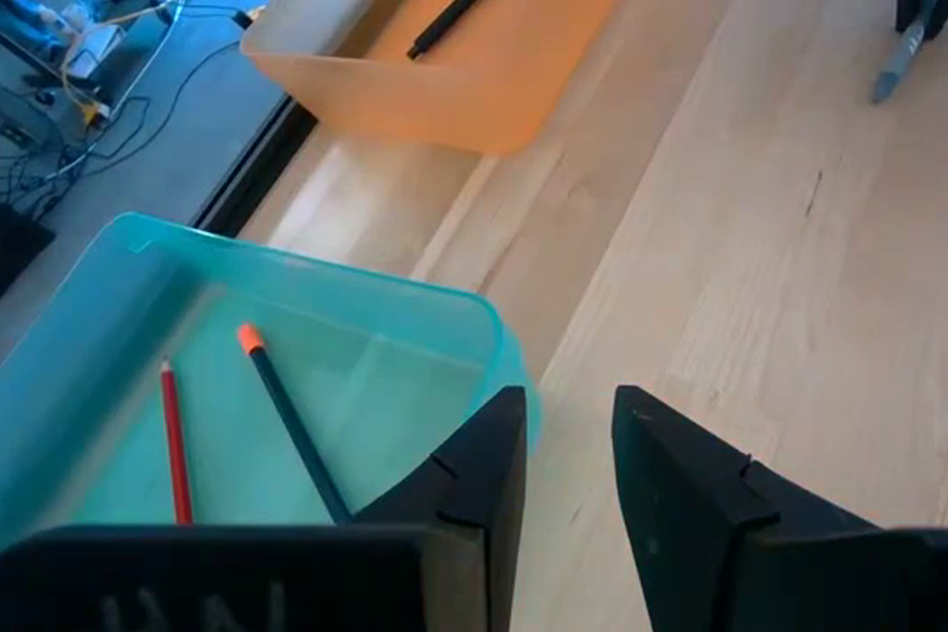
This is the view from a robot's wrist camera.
**Question:** Align with the teal bin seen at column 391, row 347: left or right?
A. left
B. right
**Answer:** A.

**Question:** distance from camera to the teal bin?
A. 6.8in
B. 11.1in
**Answer:** B.

